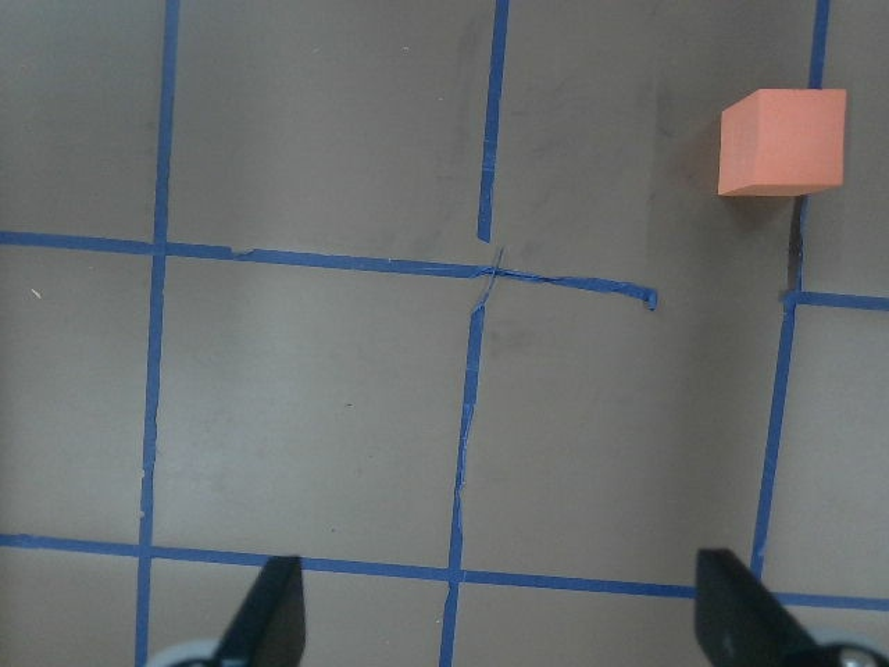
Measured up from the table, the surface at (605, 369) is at 0.0 centimetres.
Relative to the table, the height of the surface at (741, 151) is 3.5 centimetres.
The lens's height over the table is 49.3 centimetres.
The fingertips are 33.9 centimetres off the table.
